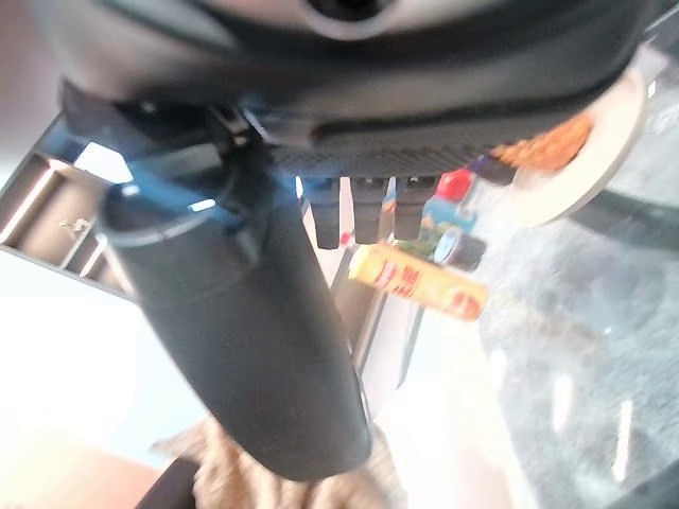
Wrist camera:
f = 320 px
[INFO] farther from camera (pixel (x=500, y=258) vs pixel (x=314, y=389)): pixel (x=500, y=258)
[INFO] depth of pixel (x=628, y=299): 271 millimeters
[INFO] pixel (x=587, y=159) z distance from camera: 343 millimeters
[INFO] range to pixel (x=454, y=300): 479 millimeters
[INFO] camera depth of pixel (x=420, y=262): 491 millimeters
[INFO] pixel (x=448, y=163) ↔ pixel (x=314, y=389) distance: 60 millimeters
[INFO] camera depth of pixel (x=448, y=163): 68 millimeters
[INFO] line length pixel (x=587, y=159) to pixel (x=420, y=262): 231 millimeters
